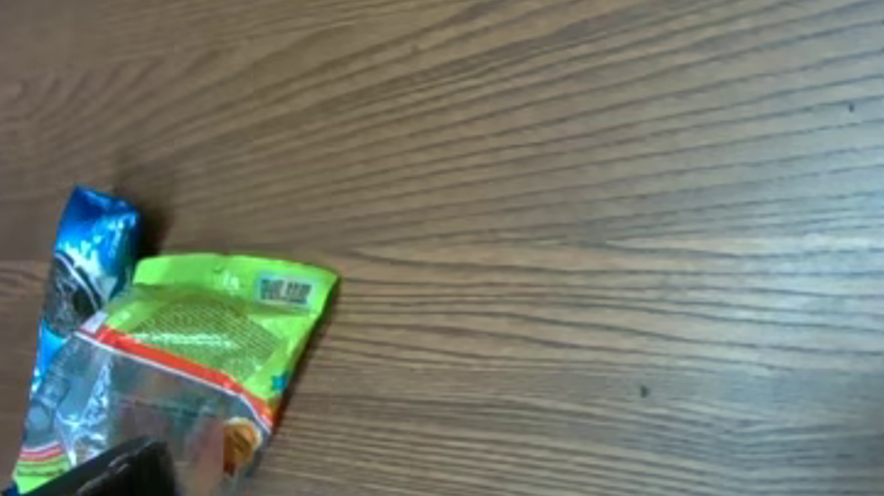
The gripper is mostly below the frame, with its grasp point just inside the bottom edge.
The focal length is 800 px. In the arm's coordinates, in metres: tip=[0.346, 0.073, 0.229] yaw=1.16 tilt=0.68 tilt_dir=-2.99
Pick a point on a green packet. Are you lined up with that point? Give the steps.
Green packet: pixel (170, 372)
Spot straight below the gripper: (799, 352)
Error right in the picture ≈ -0.277 m
Error up in the picture ≈ -0.016 m
Picture right, in the arm's axes = (cos(yaw), sin(yaw)) = (cos(1.16), sin(1.16)) = (0.399, 0.917)
Picture up, in the arm's axes = (-sin(yaw), cos(yaw)) = (-0.917, 0.399)
Move = error right × picture right + error up × picture up = -0.277 × (0.399, 0.917) + (-0.016) × (-0.917, 0.399) = (-0.096, -0.260) m
Target = tip + move = (0.346, 0.073) + (-0.096, -0.260) = (0.250, -0.187) m
Distance to move = √((-0.096)² + (-0.260)²) = 0.277 m
Lined up (within 0.02 m)? 0.277 ≥ 0.02, so no
